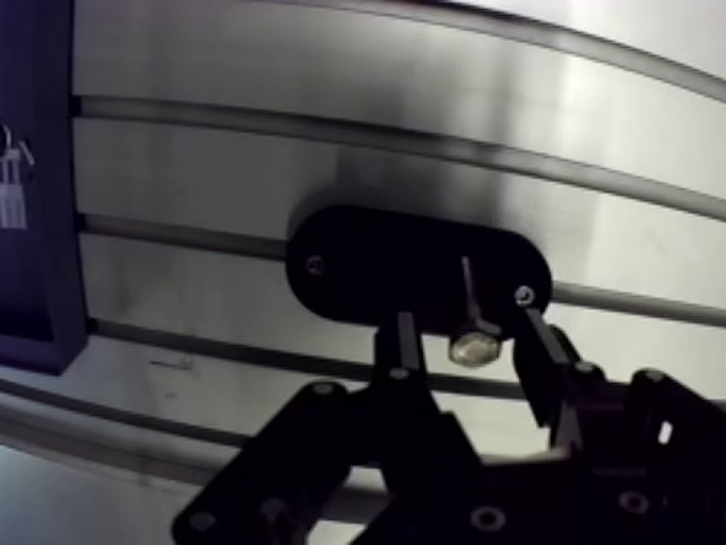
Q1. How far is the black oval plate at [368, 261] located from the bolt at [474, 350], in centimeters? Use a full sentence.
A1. The segment joining the black oval plate at [368, 261] and the bolt at [474, 350] has a length of 5.6 centimeters.

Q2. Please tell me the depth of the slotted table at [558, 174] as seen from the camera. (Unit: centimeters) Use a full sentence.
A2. In this image, the depth of the slotted table at [558, 174] is roughly 20.8 centimeters.

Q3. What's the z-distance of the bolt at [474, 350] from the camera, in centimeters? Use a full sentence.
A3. Relative to the camera, the bolt at [474, 350] sits at a depth of 17.3 centimeters.

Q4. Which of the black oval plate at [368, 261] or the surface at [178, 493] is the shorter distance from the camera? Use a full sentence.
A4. In the depth comparison of the black oval plate at [368, 261] and the surface at [178, 493], the closer one is the black oval plate at [368, 261].

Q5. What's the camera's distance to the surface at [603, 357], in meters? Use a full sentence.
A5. The depth of the surface at [603, 357] is 0.232 meters.

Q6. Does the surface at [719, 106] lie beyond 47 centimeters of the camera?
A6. No.

